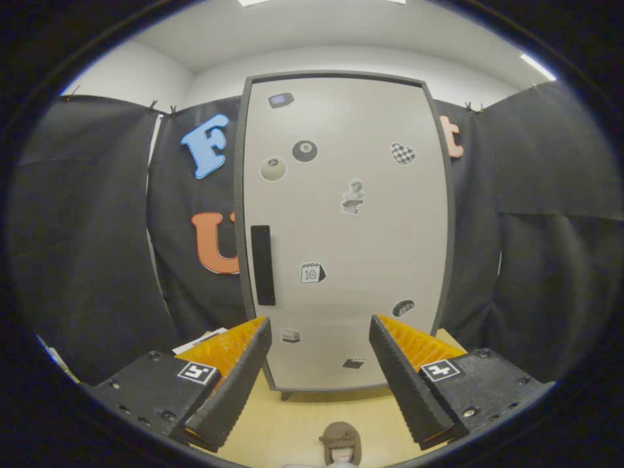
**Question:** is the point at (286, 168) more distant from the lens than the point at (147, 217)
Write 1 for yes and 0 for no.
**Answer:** 0

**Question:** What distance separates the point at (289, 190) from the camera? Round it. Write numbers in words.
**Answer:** Thirteen inches

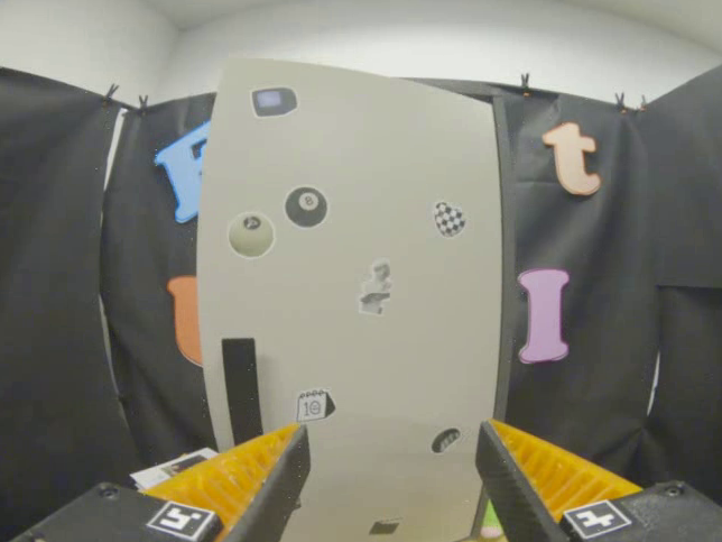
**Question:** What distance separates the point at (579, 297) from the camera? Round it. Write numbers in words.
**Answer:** Thirty-nine inches

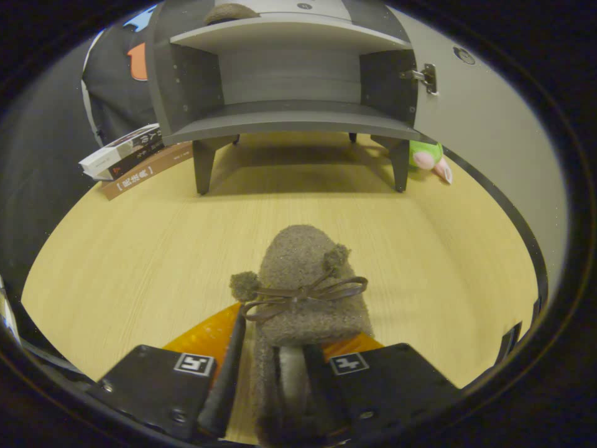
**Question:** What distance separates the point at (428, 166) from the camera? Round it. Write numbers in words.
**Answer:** Fourteen inches

